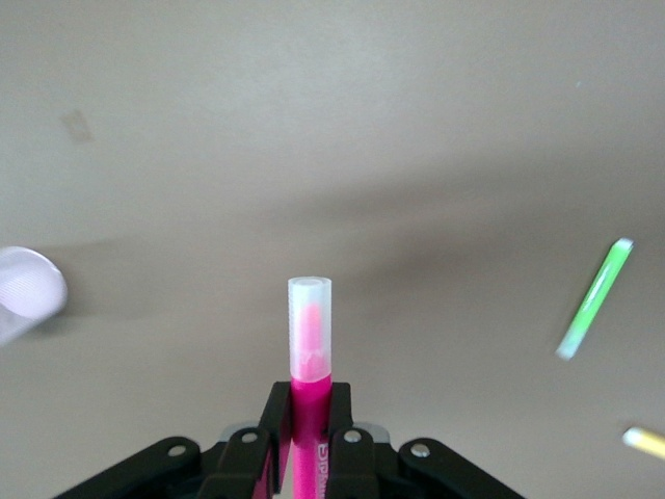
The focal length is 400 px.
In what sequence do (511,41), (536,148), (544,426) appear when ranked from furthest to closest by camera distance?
(544,426) → (536,148) → (511,41)

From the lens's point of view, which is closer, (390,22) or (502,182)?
(390,22)

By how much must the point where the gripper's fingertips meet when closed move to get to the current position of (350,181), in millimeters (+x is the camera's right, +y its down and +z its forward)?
(25, -131, 219)

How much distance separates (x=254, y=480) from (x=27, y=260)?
0.43 meters

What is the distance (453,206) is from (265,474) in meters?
0.32

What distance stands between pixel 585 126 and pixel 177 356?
1.550ft

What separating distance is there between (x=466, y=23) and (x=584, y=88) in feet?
0.39

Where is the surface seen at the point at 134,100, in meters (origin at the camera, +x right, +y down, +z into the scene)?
(-0.187, -0.143, 0.371)

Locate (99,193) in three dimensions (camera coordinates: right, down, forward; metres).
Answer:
(-0.236, -0.060, 0.399)

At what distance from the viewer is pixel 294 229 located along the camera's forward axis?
0.40 meters

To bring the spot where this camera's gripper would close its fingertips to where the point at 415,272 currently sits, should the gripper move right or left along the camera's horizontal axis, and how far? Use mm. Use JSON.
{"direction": "right", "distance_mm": 90}

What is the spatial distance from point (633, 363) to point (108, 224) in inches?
22.38

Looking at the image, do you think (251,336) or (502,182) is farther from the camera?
(251,336)

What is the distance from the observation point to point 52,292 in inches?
16.50

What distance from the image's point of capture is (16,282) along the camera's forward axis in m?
0.38

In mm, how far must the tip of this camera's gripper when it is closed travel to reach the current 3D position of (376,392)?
308

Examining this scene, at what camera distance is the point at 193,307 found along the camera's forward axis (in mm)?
432

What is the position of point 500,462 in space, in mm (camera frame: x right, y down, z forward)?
(195, 246, 473)

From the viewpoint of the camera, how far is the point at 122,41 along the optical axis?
0.36 metres

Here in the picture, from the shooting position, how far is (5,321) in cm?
36.4

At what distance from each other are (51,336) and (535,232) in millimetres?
532

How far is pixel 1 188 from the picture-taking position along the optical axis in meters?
0.40

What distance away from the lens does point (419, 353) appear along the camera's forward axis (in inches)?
17.10

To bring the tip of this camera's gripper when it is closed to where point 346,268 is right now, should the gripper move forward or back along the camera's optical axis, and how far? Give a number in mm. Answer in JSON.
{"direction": "forward", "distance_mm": 245}

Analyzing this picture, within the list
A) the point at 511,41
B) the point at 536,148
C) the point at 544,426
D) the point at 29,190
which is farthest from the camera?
the point at 544,426

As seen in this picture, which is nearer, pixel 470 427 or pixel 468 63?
pixel 468 63

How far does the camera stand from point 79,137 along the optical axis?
0.38m
